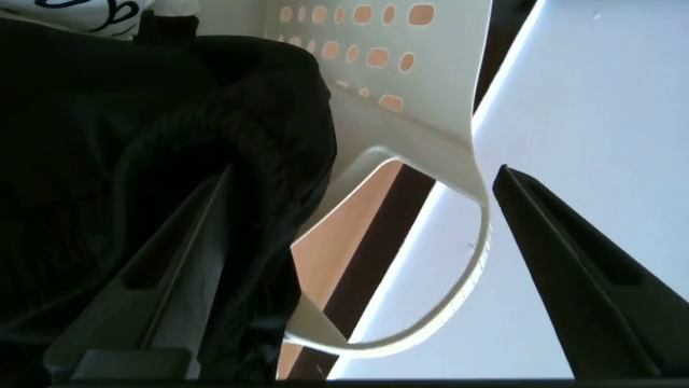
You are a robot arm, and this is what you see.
Compared with the surface at 367,203, is the surface at 577,138 closer to the camera? Return a boolean.
=> true
Which one's nearer, the surface at 549,112 or the surface at 610,215?
=> the surface at 610,215
Find the depth of the surface at 529,161.
=> 53.5 cm
is the surface at 503,361 behind the surface at 403,77 depth-wise
Return a boolean.
=> true
dist the surface at 403,77 to the surface at 610,215?
=> 36.0 cm
